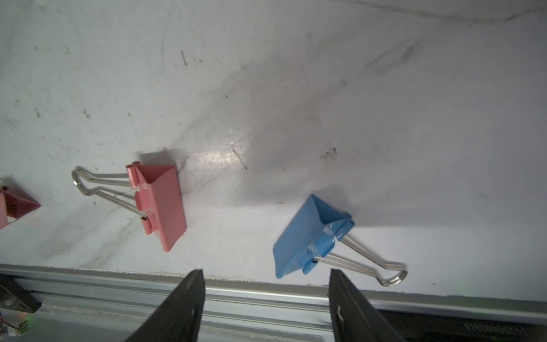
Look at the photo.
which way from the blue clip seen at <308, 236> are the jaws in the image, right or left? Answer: left
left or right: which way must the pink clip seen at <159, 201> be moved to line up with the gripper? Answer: right
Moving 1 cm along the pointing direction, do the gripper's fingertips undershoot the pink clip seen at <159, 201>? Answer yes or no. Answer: yes
